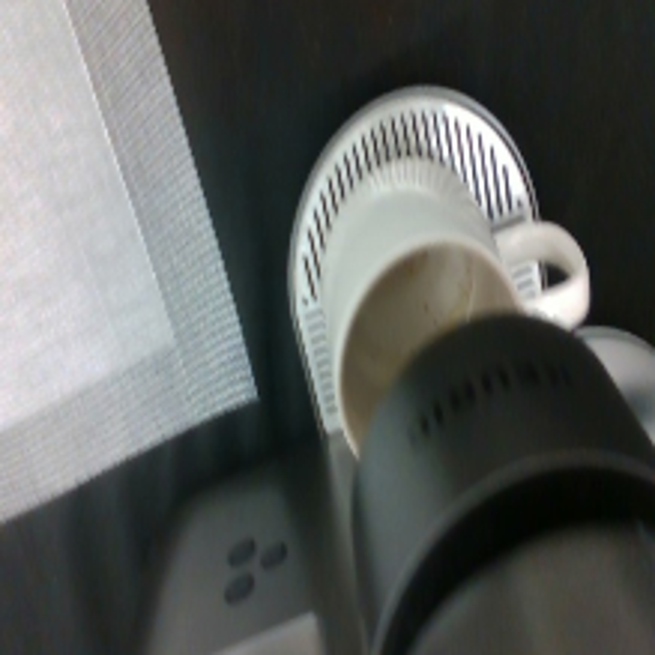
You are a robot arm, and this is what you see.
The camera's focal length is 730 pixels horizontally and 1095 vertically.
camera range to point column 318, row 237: 0.423 meters
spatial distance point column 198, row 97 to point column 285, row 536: 0.173 meters
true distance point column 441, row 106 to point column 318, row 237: 0.084 meters
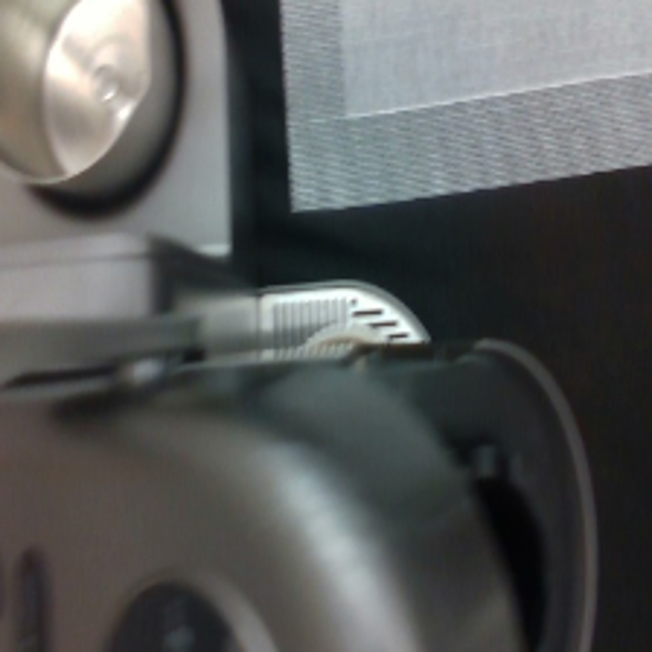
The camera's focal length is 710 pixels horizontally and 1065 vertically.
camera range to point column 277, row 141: 0.497 meters
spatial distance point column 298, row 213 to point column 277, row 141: 0.037 meters
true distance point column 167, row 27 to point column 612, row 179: 0.306 meters
